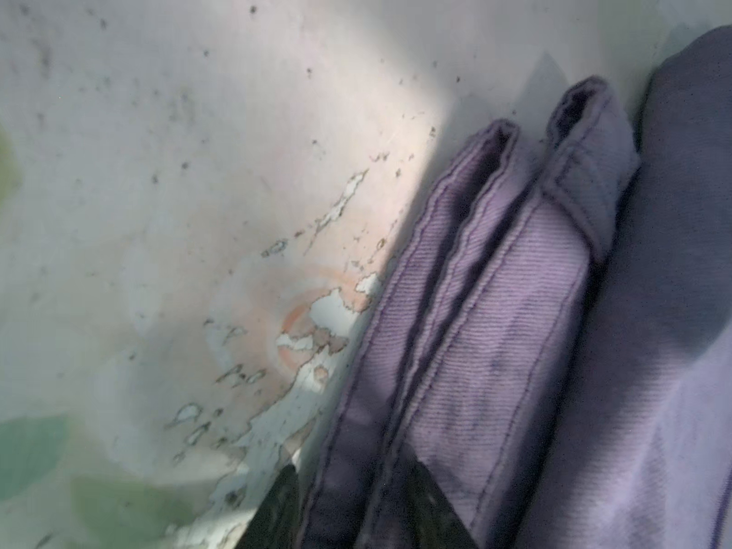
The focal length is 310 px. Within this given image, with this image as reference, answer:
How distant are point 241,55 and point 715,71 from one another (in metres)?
0.171

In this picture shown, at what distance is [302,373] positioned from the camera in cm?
8.8

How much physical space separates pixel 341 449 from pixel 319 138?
0.083 metres

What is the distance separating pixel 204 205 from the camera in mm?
72

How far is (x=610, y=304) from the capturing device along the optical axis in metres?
0.105

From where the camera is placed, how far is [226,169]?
0.073 m

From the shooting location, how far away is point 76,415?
66mm

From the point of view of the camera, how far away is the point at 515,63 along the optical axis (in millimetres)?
105

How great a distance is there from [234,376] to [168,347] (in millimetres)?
17

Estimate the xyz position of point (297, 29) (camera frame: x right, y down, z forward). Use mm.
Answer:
(-17, -55, 75)

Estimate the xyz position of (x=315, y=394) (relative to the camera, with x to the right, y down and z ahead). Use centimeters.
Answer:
(-1.5, 3.4, 9.0)

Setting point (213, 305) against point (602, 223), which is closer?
point (213, 305)

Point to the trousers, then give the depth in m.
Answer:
(543, 333), 0.101 m

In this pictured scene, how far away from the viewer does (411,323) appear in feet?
0.313

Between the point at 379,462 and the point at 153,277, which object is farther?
the point at 379,462

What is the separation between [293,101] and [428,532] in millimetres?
101

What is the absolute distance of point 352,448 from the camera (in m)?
0.090

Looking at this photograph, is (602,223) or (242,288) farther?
(602,223)
